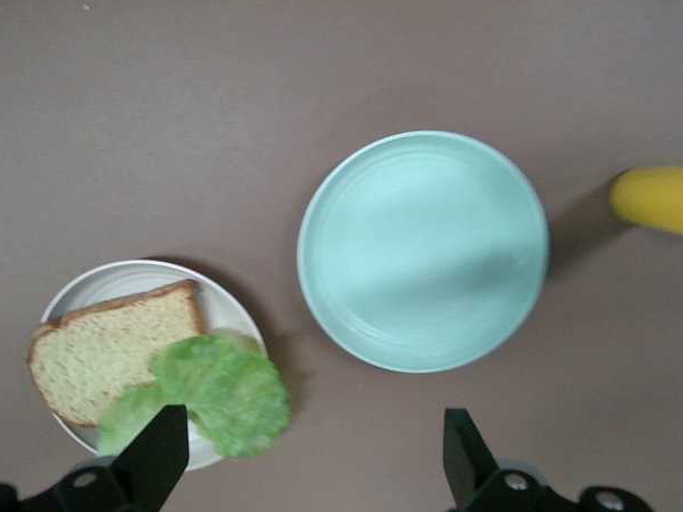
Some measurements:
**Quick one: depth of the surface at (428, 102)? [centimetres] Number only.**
34.8

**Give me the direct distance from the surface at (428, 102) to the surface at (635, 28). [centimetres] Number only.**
16.8

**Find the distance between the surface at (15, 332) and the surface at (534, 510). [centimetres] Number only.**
45.1

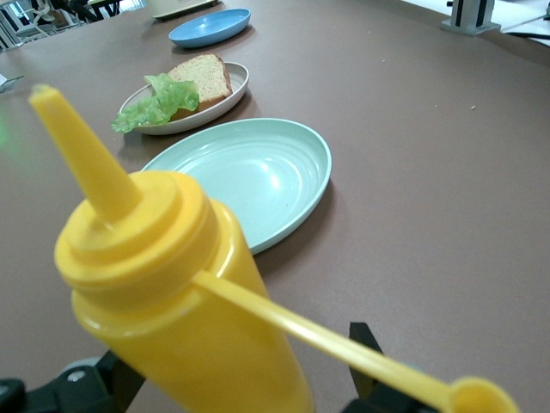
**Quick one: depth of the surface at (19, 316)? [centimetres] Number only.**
27.1

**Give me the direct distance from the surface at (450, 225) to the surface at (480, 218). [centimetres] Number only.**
2.2

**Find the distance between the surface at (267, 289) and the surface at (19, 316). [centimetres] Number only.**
21.1

